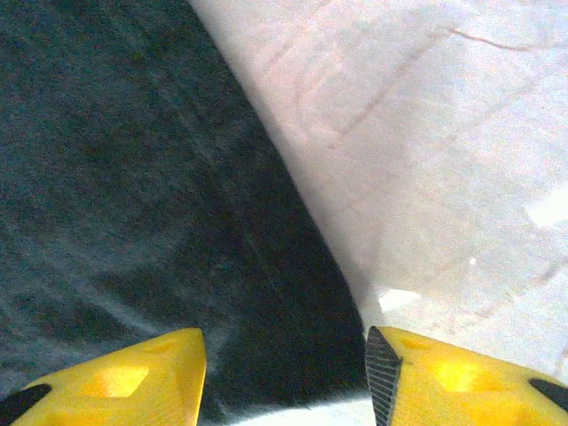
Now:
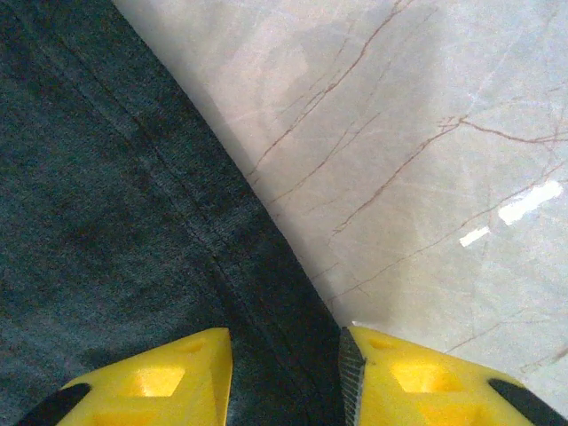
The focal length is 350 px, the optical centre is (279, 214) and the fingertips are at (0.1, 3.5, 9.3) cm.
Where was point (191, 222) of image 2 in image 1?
[195, 137]
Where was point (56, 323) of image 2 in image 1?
[72, 242]
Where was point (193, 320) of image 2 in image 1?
[193, 241]
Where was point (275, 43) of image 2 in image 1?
out of view
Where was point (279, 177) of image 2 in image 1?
[277, 91]
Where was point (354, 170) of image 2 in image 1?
[349, 85]
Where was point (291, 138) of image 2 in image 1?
[290, 55]
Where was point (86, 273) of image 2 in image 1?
[100, 191]
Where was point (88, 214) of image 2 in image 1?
[102, 131]
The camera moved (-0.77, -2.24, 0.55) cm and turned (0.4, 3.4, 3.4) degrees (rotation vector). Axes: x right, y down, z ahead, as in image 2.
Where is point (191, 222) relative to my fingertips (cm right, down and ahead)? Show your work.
In image 1: (195, 137)
Lens distortion: small
Corrected for the turn = (195, 137) rotated by (-0.4, -3.4, -3.4) degrees = (168, 144)
Shift in y = 144 - 222 = -78 px
Pixels from centre = 144 - 214 = -70 px
Depth = (focal length * move down - pixels from centre * move ahead) / shift = (350 * (-2.24) - (-70) * 0.55) / (-78) = (-784 - (-38.5)) / (-78) = -745.5 / (-78) = 9.6 cm
Right of the camera = (x - centre x) * depth / focal length = (191 - 279) * 9.6 / 350 = -2.4 cm
Down from the camera = (y - centre y) * depth / focal length = (222 - 214) * 9.6 / 350 = 0.2 cm
Offset = (right, down, depth) - fingertips = (-2.4, 0.2, 9.6) - (0.1, 3.5, 9.3) = (-2.5, -3.3, 0.3) cm
Between the fingers? no
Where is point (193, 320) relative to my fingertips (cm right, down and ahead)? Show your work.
In image 1: (193, 241)
Lens distortion: small
Corrected for the turn = (193, 241) rotated by (-0.4, -3.4, -3.4) degrees = (172, 250)
Shift in y = 250 - 320 = -70 px
Pixels from centre = 250 - 214 = 36 px
Depth = (focal length * move down - pixels from centre * move ahead) / shift = (350 * (-2.24) - 36 * 0.55) / (-70) = (-784 - 19.8) / (-70) = -803.8 / (-70) = 11.5 cm
Right of the camera = (x - centre x) * depth / focal length = (193 - 279) * 11.5 / 350 = -2.8 cm
Down from the camera = (y - centre y) * depth / focal length = (320 - 214) * 11.5 / 350 = 3.5 cm
Offset = (right, down, depth) - fingertips = (-2.8, 3.5, 11.5) - (0.1, 3.5, 9.3) = (-2.9, 0.0, 2.2) cm
Between the fingers? no
